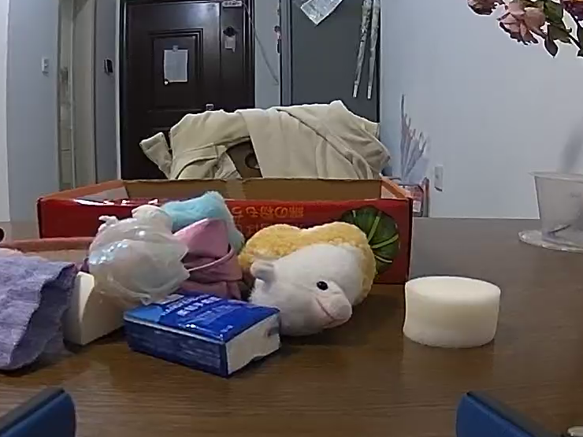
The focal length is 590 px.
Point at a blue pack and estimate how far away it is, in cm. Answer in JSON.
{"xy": [220, 336], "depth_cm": 29.6}
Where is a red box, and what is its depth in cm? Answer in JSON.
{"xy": [377, 205], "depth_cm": 47.4}
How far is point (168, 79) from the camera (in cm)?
485.6
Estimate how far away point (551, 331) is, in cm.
35.6
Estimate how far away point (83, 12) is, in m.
4.083
